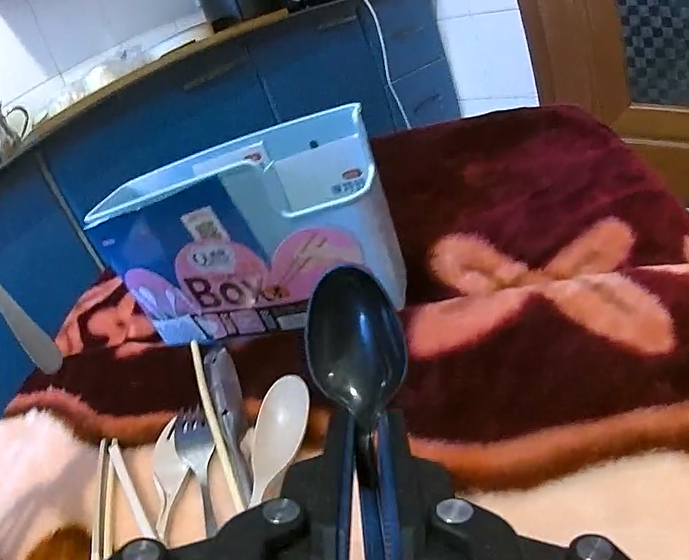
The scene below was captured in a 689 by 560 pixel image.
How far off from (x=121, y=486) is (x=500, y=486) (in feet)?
0.665

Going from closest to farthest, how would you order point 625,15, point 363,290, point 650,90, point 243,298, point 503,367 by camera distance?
point 363,290, point 503,367, point 243,298, point 625,15, point 650,90

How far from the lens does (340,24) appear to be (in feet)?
3.308

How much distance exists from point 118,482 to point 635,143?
1447 mm

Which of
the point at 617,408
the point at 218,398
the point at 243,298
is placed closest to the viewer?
the point at 617,408

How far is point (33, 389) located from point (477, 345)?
1.260 feet

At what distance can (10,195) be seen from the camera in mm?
562

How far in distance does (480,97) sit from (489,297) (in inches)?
54.39

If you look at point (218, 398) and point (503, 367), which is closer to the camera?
point (503, 367)

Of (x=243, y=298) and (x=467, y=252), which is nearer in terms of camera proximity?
(x=243, y=298)

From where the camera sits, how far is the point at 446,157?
0.427m

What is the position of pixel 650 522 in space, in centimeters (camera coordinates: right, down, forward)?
(10.8, 8.4, 11.7)

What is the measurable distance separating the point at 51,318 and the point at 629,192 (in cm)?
78.9

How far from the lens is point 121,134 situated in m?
0.688

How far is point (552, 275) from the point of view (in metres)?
0.267

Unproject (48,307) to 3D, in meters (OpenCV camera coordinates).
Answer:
(-0.488, 0.037, 0.638)

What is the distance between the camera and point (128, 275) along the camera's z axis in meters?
0.282

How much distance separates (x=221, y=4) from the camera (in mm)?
1033

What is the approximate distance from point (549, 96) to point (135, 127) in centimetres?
116.1

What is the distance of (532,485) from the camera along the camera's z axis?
0.493 feet

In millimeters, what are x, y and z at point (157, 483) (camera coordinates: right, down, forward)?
(-98, 104, 206)

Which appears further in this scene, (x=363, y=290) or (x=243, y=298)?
(x=243, y=298)

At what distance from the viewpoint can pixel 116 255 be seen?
0.271 meters
